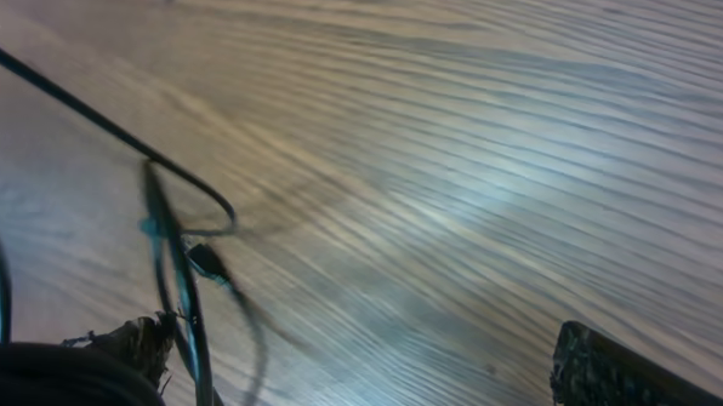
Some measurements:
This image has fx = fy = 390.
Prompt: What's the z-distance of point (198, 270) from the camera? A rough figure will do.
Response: Close to 0.31 m.

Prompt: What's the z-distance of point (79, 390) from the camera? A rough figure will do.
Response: Close to 0.07 m.

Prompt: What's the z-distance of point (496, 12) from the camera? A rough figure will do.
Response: Close to 0.24 m.

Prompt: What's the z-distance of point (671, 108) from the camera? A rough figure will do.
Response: Close to 0.21 m.

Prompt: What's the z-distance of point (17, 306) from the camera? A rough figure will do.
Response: Close to 0.39 m.

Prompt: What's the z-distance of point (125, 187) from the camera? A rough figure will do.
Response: Close to 0.34 m.

